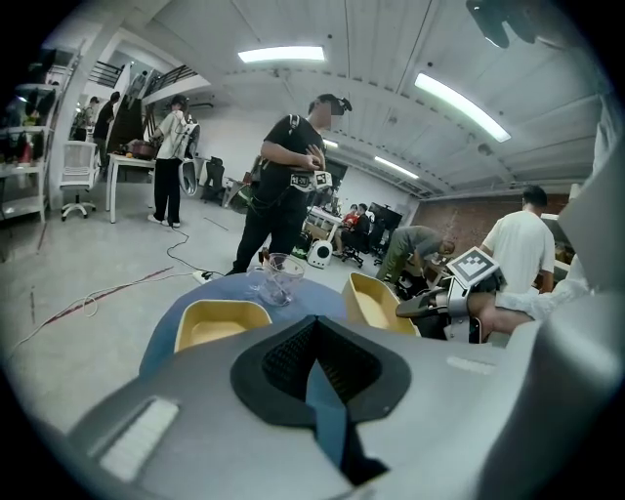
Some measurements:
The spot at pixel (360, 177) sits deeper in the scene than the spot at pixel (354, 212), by 4.0 feet.
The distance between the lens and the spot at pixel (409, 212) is 16.0 feet.
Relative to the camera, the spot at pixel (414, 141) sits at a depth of 7.7 feet.
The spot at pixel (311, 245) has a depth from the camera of 7.6 feet.
